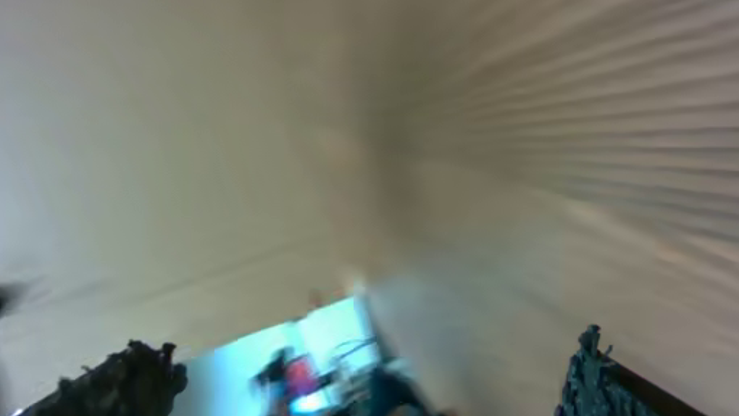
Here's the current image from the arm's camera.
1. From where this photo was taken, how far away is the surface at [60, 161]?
72.6 centimeters
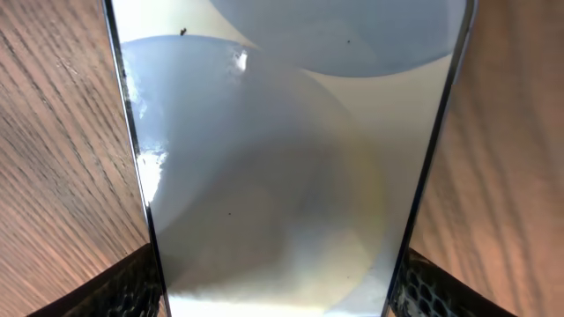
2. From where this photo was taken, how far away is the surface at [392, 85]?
6.6 centimeters
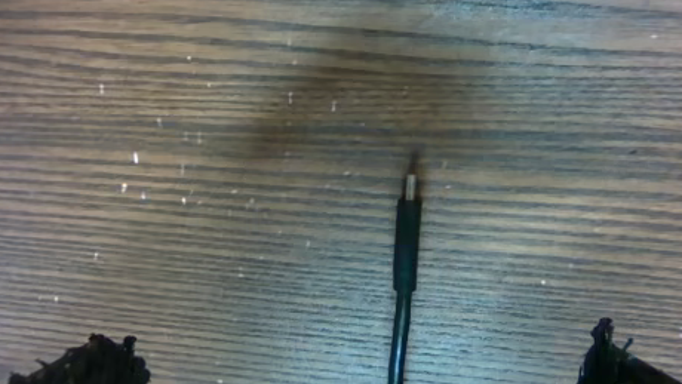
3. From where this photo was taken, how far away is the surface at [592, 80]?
12.4 centimeters
